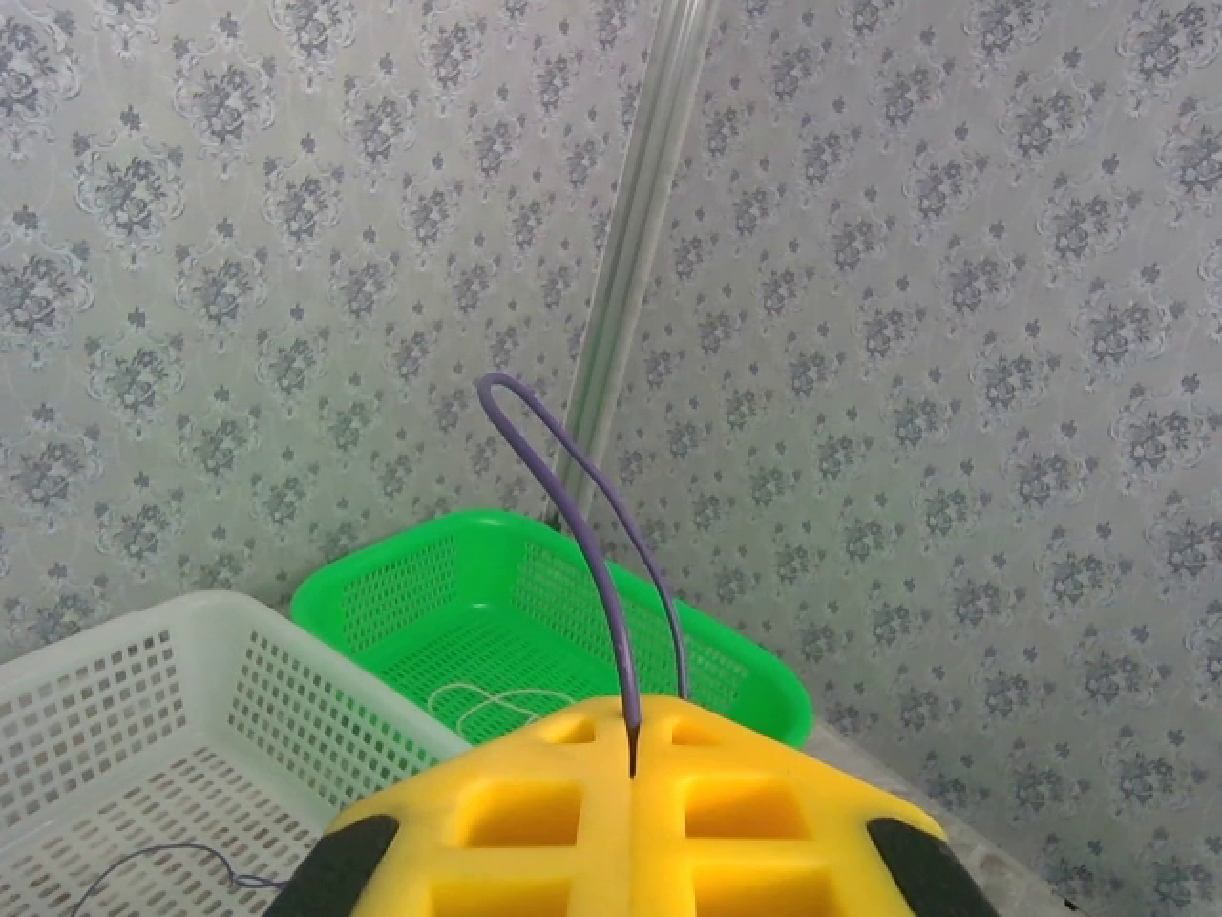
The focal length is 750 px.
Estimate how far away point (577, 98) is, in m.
0.71
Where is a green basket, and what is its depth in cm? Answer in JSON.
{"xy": [472, 610], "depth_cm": 73.8}
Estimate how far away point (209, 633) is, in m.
0.53
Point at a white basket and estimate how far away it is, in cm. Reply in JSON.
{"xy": [197, 721], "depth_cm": 53.6}
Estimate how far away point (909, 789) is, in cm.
68.0
